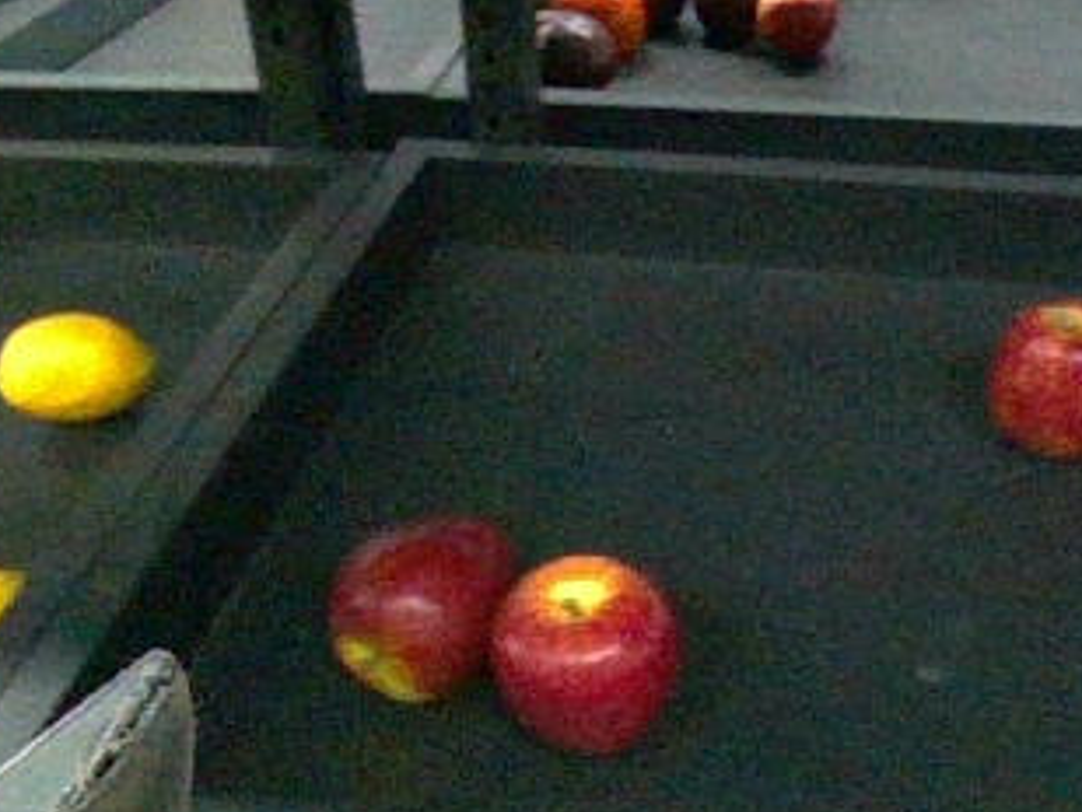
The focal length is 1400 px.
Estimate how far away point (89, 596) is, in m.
0.599
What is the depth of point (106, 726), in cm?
8.7
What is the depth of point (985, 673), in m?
0.660
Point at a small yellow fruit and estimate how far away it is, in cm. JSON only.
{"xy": [68, 365], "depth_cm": 81.6}
